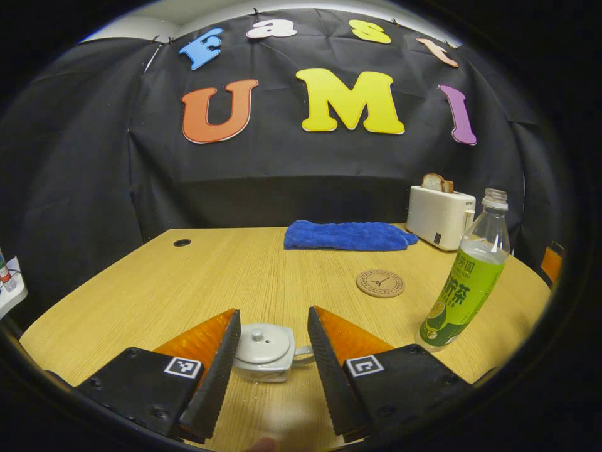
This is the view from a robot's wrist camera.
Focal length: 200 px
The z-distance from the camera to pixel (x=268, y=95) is 56.6 cm.
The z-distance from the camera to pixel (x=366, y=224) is 59.7 cm.
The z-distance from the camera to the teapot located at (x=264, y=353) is 11.5 cm.
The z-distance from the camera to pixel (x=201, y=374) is 5.5 cm.
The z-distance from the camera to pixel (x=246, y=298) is 28.3 cm.
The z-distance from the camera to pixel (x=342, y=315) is 24.4 cm.
